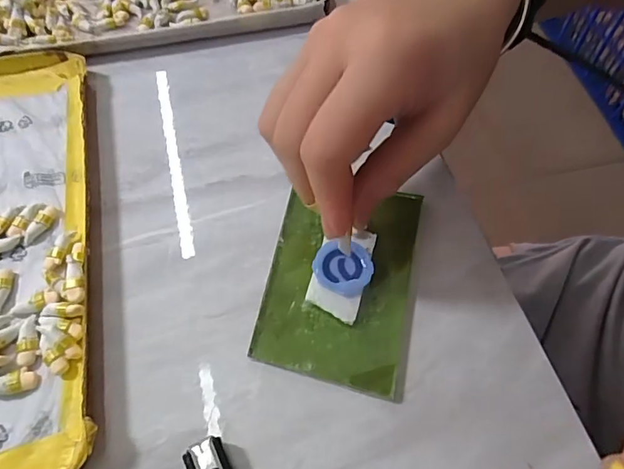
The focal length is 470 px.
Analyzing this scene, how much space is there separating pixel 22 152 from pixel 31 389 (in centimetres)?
13.2

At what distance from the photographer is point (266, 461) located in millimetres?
189

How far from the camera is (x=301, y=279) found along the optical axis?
22.3 cm

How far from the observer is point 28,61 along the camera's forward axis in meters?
0.29

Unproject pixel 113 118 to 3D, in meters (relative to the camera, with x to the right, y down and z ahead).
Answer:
(-0.117, -0.069, 0.280)

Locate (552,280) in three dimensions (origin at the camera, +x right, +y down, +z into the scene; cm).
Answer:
(19.9, 3.8, 39.3)

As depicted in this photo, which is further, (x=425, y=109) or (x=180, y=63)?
(x=180, y=63)

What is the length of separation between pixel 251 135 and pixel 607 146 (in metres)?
1.21

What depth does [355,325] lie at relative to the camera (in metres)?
0.21

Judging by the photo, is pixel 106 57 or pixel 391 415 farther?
pixel 106 57

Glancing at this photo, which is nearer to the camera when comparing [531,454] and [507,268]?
[531,454]

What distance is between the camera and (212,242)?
0.781 ft

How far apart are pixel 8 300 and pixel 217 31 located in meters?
0.20

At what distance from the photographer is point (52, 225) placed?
9.30 inches

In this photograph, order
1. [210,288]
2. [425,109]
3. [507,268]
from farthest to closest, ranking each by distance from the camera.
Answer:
[507,268] > [210,288] > [425,109]

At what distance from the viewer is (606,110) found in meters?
1.22

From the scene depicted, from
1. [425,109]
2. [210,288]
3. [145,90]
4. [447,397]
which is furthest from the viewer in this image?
[145,90]

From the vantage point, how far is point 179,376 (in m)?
0.20

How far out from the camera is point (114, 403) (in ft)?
0.65

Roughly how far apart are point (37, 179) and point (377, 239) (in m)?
0.18

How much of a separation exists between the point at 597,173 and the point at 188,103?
1192 mm

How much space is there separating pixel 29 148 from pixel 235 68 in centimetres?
12.9

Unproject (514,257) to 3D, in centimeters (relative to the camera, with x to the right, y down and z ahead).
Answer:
(17.5, 2.0, 41.2)
